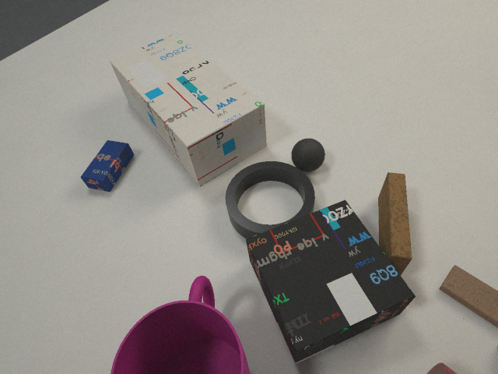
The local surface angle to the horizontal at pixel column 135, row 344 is 90°.
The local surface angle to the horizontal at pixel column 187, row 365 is 0°.
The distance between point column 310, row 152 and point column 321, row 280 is 156 mm.
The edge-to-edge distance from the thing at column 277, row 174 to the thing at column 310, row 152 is 7 mm.
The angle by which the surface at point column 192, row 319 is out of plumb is 1°.
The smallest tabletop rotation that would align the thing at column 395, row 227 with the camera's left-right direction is 78°.
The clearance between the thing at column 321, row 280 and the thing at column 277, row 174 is 4 mm.
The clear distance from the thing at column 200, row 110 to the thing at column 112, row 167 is 41 mm.
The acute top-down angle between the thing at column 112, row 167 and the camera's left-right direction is 74°.
